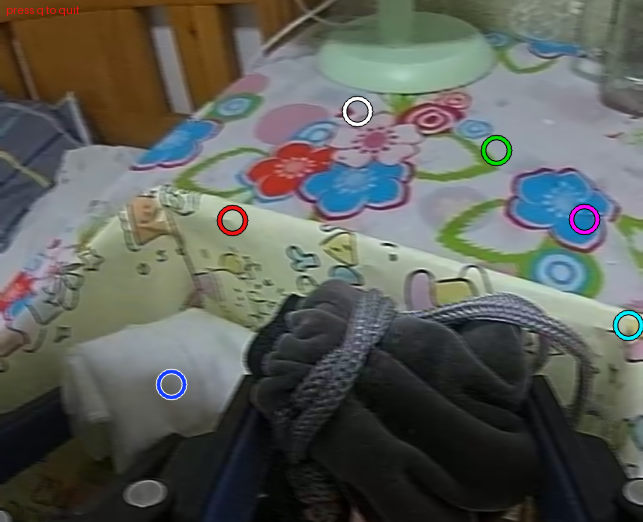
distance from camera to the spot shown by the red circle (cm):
19.9
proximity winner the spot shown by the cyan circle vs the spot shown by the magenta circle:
spot shown by the cyan circle
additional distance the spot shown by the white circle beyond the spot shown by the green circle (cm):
6.0
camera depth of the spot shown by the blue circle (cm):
14.5
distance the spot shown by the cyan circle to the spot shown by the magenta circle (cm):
19.5
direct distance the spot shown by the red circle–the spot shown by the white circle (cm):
26.9
